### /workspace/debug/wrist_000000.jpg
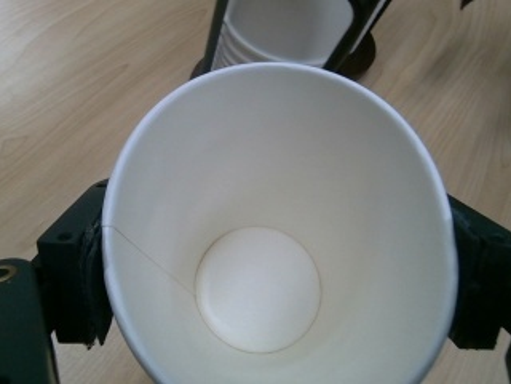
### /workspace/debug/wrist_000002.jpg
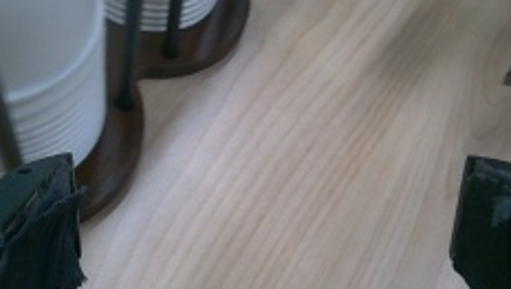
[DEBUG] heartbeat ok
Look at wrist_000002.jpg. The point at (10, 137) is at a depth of 0.120 m.
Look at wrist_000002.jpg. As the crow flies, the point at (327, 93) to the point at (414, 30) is 0.086 m.
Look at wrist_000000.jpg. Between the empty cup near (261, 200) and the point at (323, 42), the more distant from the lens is the point at (323, 42).
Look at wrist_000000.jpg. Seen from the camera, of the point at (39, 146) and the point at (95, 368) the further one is the point at (39, 146).
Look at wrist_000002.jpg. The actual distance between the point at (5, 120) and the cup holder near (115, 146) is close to 0.093 m.
